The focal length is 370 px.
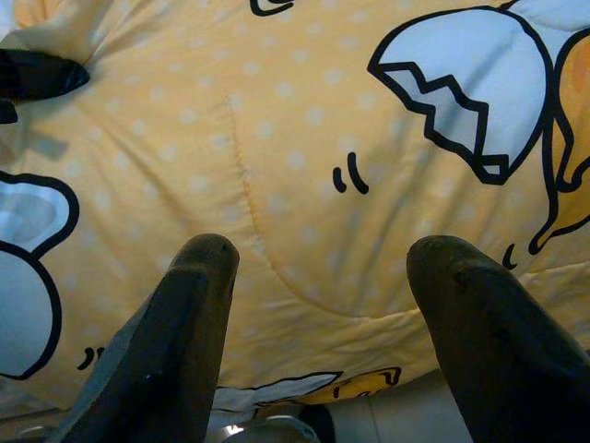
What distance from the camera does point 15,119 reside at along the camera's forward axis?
0.777 ft

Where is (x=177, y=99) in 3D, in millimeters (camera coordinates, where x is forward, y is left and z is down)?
(232, 73, -75)

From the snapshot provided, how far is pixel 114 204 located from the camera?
8.90 inches

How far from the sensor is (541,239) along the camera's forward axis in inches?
10.00

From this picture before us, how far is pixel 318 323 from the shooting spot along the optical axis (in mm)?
264

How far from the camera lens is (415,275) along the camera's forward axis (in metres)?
0.103

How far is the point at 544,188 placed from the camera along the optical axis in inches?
9.23

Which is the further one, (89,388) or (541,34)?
(541,34)

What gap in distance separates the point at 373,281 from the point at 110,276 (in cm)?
16.5

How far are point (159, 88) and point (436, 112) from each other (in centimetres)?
17.3

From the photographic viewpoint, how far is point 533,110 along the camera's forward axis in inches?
8.77

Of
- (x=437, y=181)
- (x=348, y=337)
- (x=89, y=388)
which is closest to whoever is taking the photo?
(x=89, y=388)

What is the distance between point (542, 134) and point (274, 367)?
0.248 meters

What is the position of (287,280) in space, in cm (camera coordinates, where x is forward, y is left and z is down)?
(23.7, 0.5, 3.8)

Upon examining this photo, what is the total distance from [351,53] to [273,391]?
0.923 ft

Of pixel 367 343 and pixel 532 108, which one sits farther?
pixel 367 343

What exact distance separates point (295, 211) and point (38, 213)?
15.8 centimetres

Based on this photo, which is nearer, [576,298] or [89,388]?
[89,388]

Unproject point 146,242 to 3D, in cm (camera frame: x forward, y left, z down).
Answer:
(22.1, 8.7, 1.3)

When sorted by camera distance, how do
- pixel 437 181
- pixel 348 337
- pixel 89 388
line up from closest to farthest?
pixel 89 388 < pixel 437 181 < pixel 348 337

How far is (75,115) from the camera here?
24.1cm

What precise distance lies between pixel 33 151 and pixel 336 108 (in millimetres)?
191

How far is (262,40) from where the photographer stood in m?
0.234
